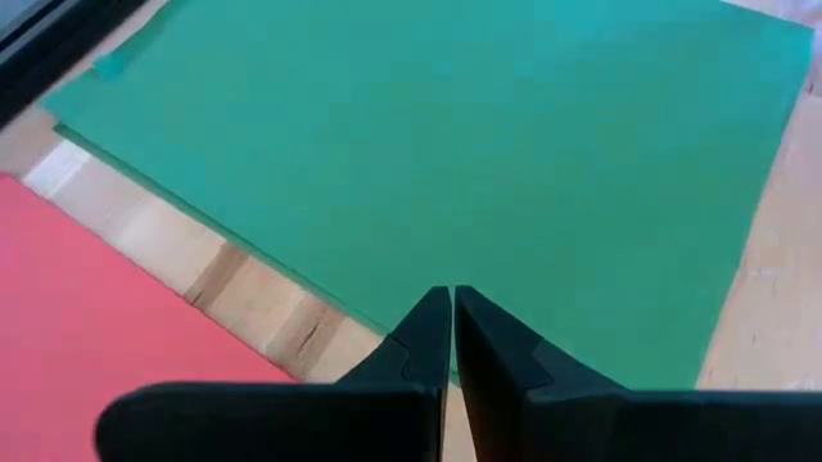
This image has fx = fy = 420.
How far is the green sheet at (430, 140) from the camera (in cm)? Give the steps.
Real span ≈ 33.4 cm
Edge pixels: (97, 67), (752, 211)
Apparent span = √((752 − 97)² + (211 − 67)²) = 671 px
Distance = focal length × real span / apparent span = 420 × 33.4 / 671 = 20.9 cm
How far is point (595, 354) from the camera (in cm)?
15.7
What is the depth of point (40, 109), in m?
0.218
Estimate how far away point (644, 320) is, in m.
0.161
